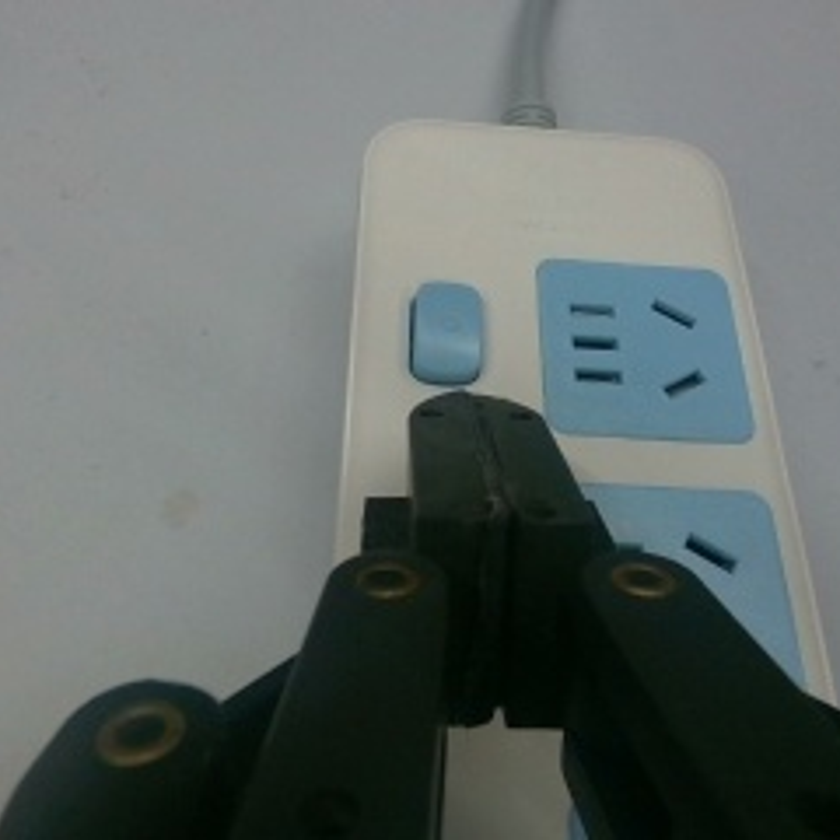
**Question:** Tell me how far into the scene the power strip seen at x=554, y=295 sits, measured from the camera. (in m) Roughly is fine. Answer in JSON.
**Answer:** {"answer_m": 0.13}

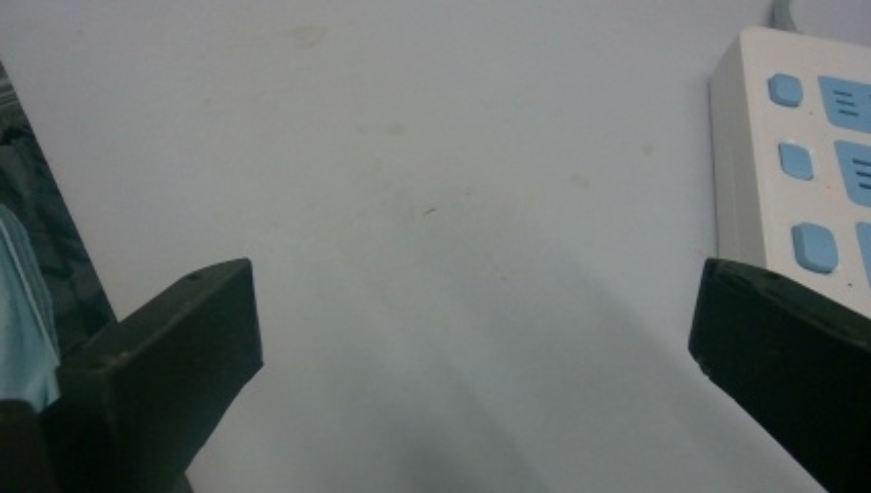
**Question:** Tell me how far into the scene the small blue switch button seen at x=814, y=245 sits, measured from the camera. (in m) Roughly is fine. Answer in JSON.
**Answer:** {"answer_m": 0.15}

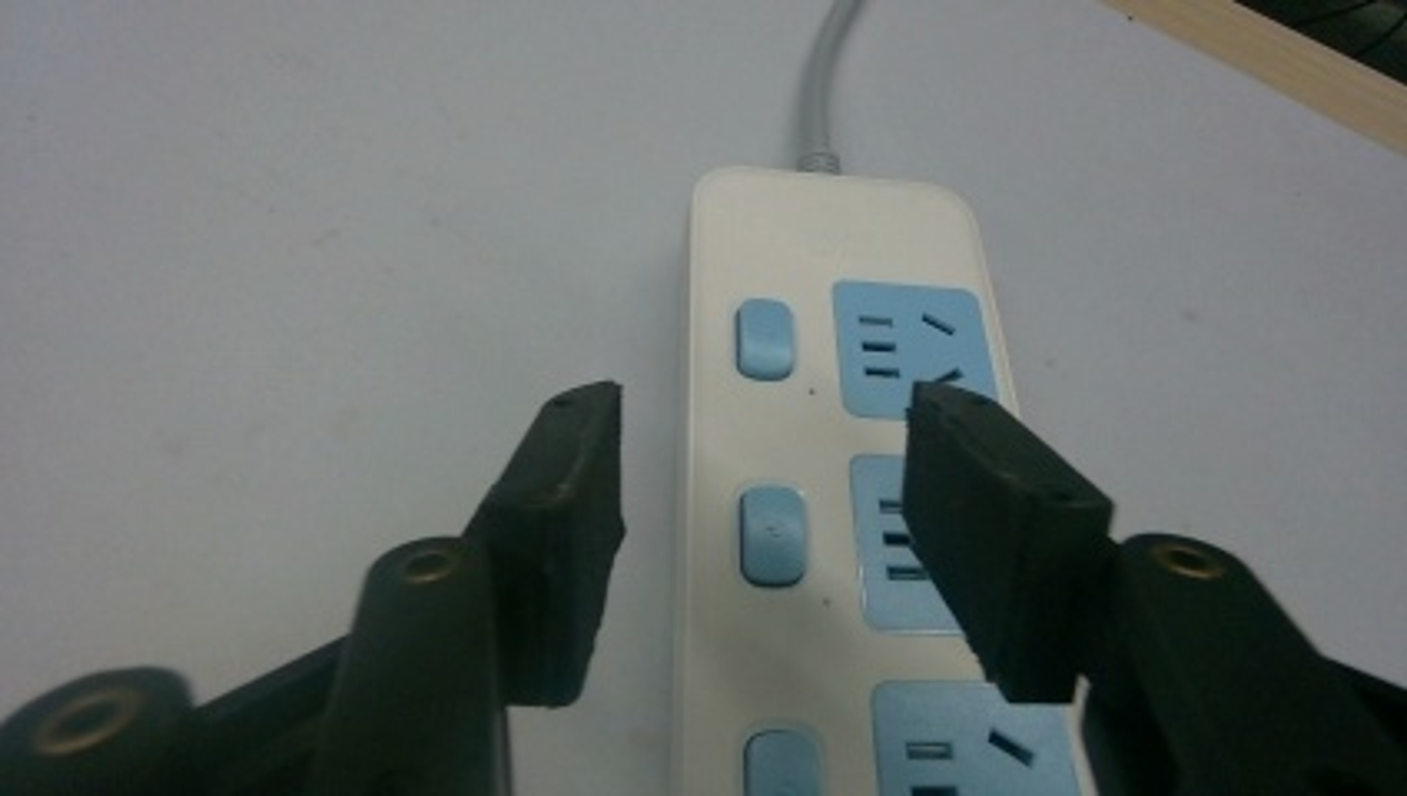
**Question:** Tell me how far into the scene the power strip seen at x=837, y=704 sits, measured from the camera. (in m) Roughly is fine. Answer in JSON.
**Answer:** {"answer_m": 0.12}

